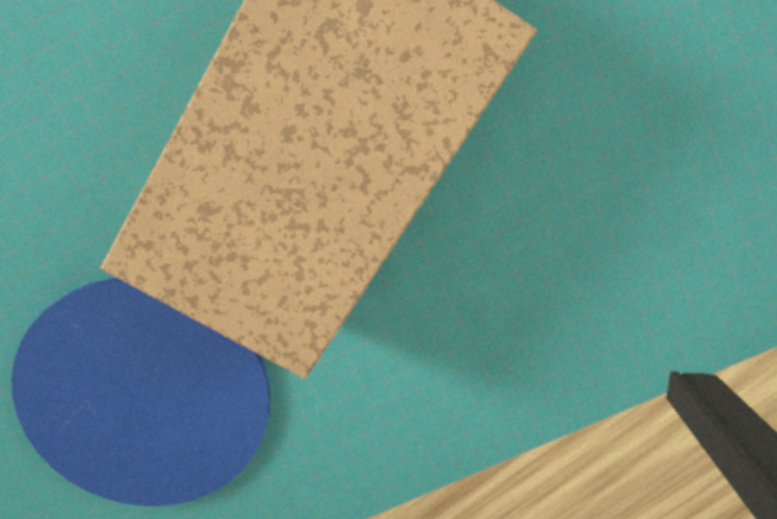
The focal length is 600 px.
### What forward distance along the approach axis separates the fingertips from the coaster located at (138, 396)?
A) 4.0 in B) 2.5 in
A

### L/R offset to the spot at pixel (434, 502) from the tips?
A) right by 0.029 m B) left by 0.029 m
A

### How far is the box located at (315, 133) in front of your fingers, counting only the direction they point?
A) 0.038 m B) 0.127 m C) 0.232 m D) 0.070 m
D

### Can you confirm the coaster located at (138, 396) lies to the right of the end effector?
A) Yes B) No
B

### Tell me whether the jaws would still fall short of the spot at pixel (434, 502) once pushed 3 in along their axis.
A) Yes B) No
A

